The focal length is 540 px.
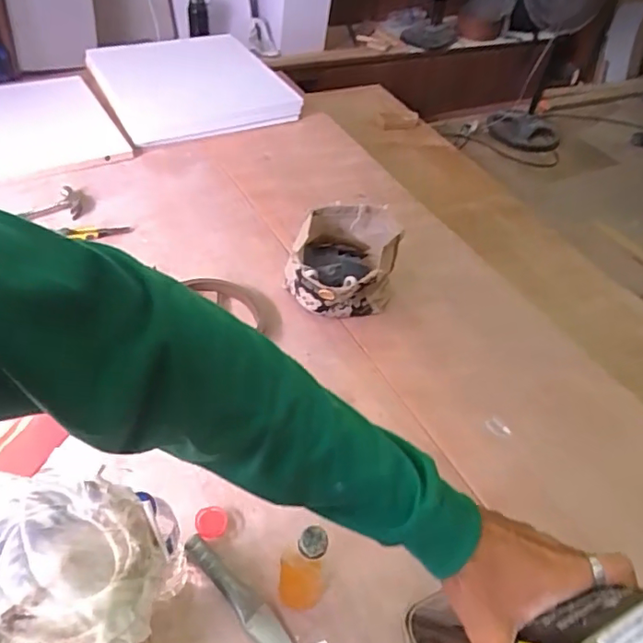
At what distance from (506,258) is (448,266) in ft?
2.092

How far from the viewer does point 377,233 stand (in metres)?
1.070

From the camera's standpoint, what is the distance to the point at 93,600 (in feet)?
1.370

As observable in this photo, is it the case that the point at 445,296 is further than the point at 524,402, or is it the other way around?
the point at 445,296

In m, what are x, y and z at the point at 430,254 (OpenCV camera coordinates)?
(0.242, -0.148, 1.192)

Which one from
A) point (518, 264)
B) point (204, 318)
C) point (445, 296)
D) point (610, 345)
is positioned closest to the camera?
point (204, 318)

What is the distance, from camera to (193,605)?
2.160ft

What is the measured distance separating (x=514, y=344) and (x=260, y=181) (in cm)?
74.8

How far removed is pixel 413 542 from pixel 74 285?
24.5cm

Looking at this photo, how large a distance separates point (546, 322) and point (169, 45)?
1.738 m

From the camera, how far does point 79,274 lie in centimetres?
25.1

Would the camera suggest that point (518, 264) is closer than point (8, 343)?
No

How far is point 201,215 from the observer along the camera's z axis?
1210mm

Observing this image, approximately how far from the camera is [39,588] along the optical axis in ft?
1.367

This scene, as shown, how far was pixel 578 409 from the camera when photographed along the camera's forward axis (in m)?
1.004

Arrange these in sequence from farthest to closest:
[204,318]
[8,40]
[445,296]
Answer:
1. [8,40]
2. [445,296]
3. [204,318]

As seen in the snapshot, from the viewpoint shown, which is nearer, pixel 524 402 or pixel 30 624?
pixel 30 624

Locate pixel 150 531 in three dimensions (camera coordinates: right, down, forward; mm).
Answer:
(-155, 191, 487)

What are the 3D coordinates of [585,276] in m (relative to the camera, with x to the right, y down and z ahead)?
(0.799, -0.135, 1.629)

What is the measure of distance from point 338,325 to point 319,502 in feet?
2.335

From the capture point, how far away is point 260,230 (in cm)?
119.4

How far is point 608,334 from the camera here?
154.6 cm

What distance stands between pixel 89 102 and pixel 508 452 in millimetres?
1409
